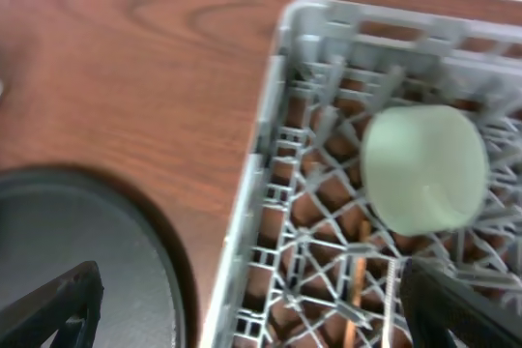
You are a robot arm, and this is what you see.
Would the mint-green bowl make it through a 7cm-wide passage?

No

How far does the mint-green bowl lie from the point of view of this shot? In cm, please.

22.9

